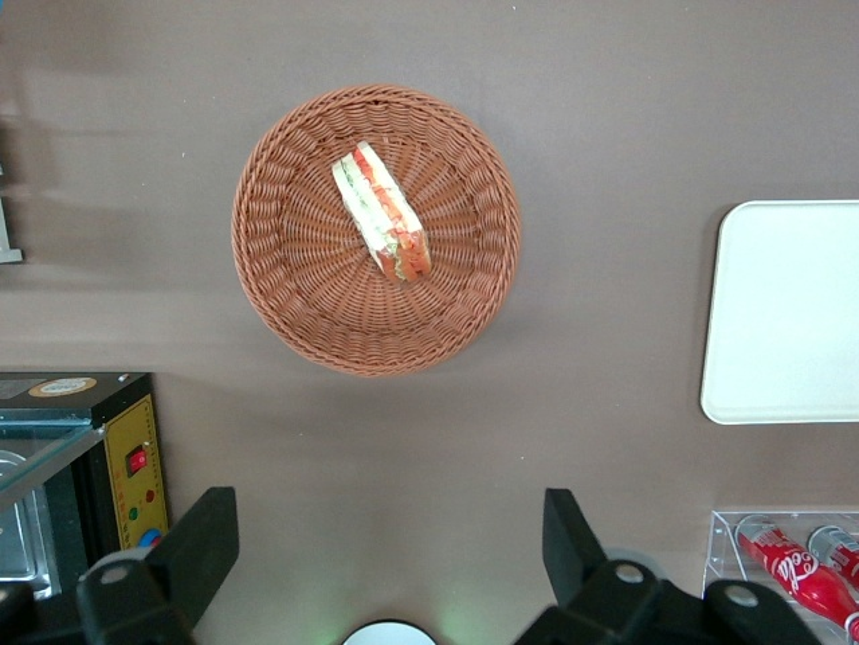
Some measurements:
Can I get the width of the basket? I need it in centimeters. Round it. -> 29
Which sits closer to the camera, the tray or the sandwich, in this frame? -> sandwich
